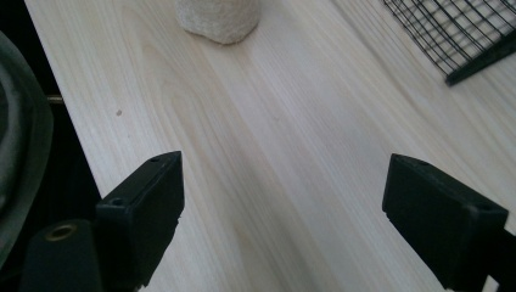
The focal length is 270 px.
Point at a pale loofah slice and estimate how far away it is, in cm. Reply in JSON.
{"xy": [220, 20], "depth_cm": 18.5}
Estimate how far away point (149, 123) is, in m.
0.187
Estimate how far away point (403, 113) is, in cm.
19.3
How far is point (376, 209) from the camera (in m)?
0.174
